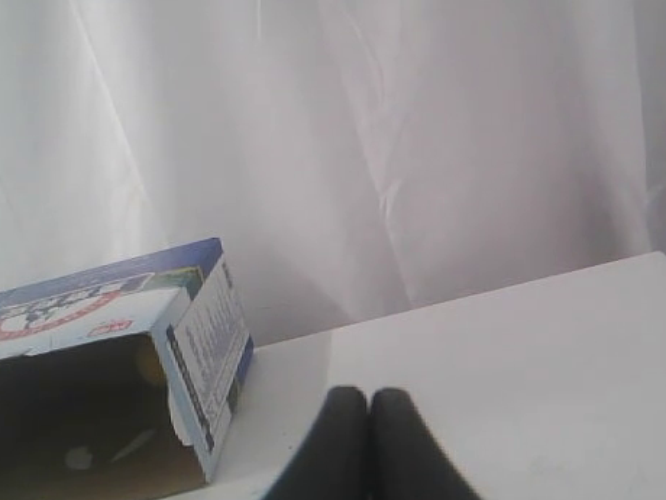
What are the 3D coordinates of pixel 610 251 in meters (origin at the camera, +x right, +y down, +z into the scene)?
(0.246, 0.001, 0.627)

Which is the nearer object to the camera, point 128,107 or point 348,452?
point 348,452

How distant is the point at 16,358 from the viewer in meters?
0.47

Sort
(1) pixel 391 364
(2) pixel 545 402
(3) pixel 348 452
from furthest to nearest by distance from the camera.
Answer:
(1) pixel 391 364
(2) pixel 545 402
(3) pixel 348 452

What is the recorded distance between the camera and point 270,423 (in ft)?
1.71

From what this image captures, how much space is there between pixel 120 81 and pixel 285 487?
575 mm

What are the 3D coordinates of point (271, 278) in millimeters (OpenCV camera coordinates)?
(-56, 27, 655)

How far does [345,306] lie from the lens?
2.160ft

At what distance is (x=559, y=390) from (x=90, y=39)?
1.495ft

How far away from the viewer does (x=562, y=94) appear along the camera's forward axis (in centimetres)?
58.6

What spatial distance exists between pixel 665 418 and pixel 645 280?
0.622 feet

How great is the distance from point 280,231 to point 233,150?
0.268 feet

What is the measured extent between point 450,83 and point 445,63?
0.056 ft

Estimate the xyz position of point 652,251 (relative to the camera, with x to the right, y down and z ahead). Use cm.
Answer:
(28.0, 0.1, 61.9)

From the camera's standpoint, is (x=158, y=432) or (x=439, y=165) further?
(x=439, y=165)

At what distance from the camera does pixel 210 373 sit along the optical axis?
527mm

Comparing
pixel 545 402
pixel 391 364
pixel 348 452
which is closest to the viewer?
pixel 348 452

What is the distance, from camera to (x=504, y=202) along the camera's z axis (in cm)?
61.9

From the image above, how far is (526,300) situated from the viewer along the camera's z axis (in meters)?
0.59

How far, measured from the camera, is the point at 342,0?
1.890 ft

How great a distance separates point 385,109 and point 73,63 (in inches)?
10.32

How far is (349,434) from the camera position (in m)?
0.10

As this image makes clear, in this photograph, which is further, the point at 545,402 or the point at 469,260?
the point at 469,260
